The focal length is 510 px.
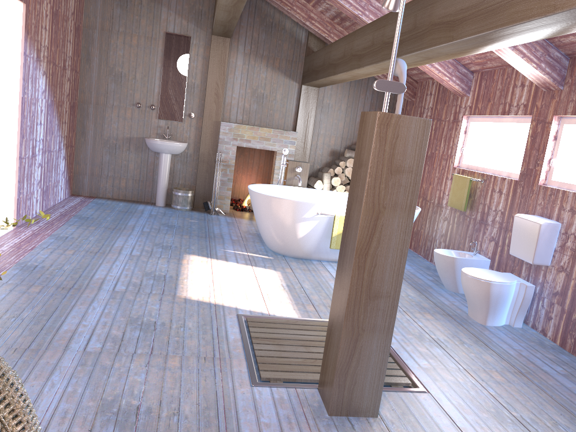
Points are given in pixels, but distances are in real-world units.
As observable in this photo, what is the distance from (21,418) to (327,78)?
5.31 m

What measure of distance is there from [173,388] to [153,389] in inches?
3.6

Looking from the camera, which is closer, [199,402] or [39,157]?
[199,402]

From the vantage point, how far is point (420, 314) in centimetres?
420

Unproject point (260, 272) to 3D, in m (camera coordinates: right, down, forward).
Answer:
(-0.26, 0.52, 4.77)

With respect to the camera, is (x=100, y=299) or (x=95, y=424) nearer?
(x=95, y=424)

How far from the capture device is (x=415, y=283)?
16.8 ft

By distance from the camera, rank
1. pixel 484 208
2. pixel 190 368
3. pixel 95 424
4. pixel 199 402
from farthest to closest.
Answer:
1. pixel 484 208
2. pixel 190 368
3. pixel 199 402
4. pixel 95 424

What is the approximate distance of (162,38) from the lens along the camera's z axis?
281 inches

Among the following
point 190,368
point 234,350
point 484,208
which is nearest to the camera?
point 190,368

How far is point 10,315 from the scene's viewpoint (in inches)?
124

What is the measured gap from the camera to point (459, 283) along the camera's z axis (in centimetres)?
491

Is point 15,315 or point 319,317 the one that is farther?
point 319,317

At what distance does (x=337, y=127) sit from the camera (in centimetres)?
779

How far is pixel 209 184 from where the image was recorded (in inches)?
297

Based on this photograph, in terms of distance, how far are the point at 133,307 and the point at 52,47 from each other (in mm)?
3702

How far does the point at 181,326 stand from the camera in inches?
131

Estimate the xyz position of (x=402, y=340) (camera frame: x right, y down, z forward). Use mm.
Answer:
(808, 875, 3597)

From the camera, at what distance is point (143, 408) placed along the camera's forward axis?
7.74 ft

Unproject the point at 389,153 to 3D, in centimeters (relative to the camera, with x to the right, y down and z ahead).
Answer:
(46, -28, 230)

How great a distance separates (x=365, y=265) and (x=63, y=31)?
5361 millimetres

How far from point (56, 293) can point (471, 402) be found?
110 inches

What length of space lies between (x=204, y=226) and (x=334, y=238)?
1.93 metres
